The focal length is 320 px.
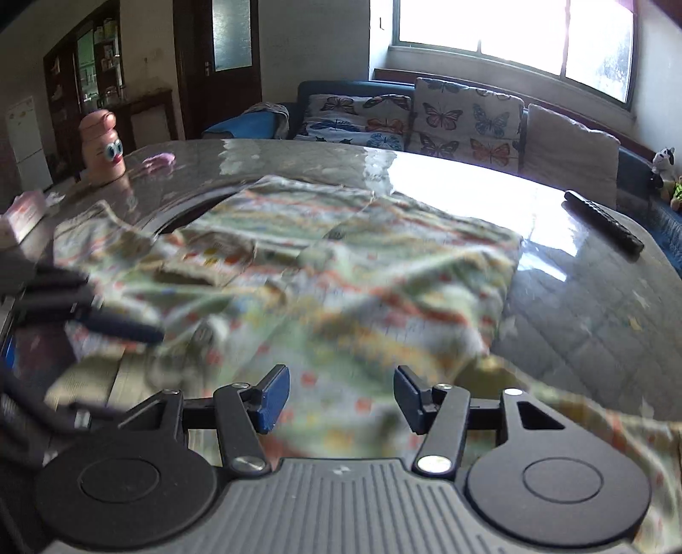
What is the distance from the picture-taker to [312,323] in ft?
0.66

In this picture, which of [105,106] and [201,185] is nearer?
[201,185]

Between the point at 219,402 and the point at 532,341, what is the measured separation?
20.8 cm

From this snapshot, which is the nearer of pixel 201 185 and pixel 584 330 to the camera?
pixel 584 330

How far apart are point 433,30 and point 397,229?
8.519ft

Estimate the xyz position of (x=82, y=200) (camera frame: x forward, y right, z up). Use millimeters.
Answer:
(425, -483, 177)

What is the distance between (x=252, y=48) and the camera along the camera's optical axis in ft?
5.43

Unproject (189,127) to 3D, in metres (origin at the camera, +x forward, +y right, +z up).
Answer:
(2.285, -1.338, 1.487)

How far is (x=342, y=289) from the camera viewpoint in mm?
228

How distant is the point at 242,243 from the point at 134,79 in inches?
128.02

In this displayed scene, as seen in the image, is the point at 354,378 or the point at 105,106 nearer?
the point at 354,378

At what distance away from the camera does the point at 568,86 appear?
1.52 metres

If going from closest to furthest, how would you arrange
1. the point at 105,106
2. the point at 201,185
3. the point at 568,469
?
the point at 568,469 < the point at 201,185 < the point at 105,106

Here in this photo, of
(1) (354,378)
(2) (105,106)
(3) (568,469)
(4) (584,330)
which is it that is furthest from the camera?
(2) (105,106)

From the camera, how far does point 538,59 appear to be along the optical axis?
1.57 m

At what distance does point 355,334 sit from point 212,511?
158mm

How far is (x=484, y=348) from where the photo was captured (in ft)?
0.57

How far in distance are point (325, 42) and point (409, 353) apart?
211.6 centimetres

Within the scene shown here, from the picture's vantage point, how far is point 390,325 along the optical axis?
20.0cm

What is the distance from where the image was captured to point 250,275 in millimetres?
251

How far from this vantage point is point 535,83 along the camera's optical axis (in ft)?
5.35

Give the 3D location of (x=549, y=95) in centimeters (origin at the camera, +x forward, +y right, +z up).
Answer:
(163.4, 157.5, 150.7)

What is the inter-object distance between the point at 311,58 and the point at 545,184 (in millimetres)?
1604
